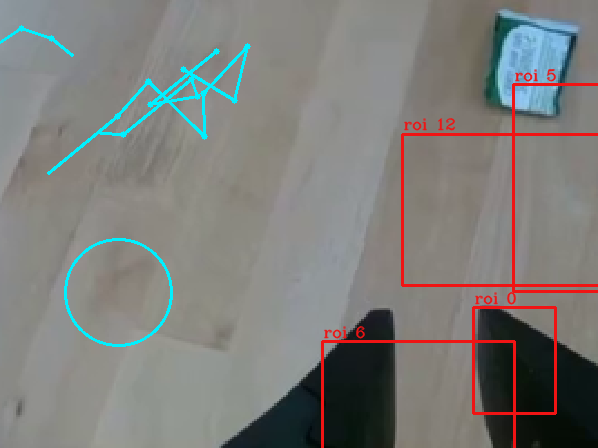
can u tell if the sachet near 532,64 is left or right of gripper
Right, as far as I can tell.
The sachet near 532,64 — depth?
Around 0.270 m.
